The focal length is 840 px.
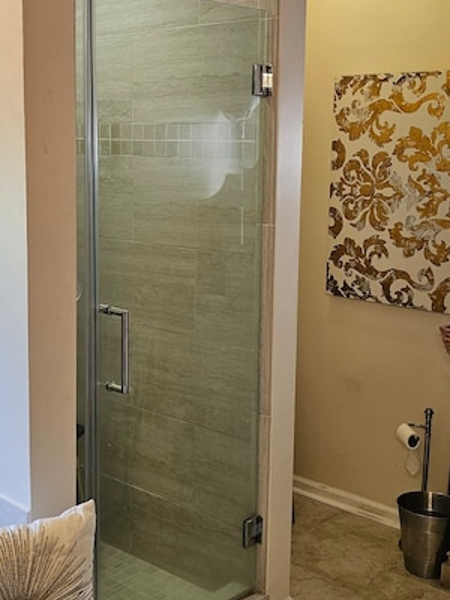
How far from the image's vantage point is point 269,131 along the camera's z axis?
8.85 feet

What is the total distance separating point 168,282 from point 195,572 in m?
0.96

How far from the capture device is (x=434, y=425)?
141 inches

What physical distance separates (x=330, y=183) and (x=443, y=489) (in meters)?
1.39

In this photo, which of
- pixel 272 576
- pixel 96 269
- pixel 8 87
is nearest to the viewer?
pixel 8 87

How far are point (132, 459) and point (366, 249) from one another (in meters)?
1.55

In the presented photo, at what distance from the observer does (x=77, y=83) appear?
2176 mm

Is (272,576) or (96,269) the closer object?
(96,269)

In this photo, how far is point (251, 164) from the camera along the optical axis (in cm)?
270

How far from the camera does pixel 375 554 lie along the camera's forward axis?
137 inches

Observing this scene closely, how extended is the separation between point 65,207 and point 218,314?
0.94m

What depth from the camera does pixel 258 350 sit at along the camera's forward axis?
2818mm

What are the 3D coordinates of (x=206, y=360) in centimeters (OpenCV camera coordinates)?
(-6, 20, 280)

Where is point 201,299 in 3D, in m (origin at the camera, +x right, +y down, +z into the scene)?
(-0.08, 0.00, 2.76)

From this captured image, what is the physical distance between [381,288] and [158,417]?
132cm

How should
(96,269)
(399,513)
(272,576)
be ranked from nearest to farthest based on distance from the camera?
(96,269)
(272,576)
(399,513)

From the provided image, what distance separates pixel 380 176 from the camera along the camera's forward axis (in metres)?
3.58

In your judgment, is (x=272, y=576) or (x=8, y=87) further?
(x=272, y=576)

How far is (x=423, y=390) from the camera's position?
360 cm

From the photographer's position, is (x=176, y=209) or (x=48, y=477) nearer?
(x=48, y=477)

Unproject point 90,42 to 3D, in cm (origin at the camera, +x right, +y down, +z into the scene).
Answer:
(-36, -68, 221)

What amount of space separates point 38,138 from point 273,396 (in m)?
1.32

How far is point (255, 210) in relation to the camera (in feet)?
8.99
